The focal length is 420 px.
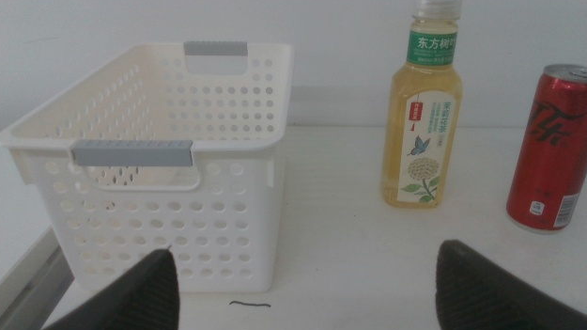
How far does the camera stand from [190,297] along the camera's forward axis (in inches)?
13.37

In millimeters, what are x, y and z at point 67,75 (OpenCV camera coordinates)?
(-323, -127, 615)

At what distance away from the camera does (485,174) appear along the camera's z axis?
0.501 metres

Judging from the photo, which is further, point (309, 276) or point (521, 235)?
point (521, 235)

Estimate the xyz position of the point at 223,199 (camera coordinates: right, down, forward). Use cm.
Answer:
(-4.6, 2.3, 27.7)

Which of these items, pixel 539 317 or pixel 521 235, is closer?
pixel 539 317

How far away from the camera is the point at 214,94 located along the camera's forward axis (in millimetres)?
501

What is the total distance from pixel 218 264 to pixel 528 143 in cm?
28.4

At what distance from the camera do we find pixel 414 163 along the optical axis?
1.317ft

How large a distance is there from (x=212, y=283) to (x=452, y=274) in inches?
9.91

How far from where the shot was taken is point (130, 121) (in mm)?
434

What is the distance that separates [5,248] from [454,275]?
0.421 m

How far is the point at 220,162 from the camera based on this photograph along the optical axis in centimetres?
25.5

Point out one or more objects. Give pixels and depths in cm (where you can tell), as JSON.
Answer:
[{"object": "white dustbin", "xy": [162, 138]}, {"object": "tea bottle", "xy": [425, 119], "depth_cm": 38.0}]

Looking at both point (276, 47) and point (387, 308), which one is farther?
point (276, 47)

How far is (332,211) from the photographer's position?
443 mm

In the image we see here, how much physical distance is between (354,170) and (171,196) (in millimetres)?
284

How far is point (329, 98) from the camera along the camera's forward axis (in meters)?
0.608
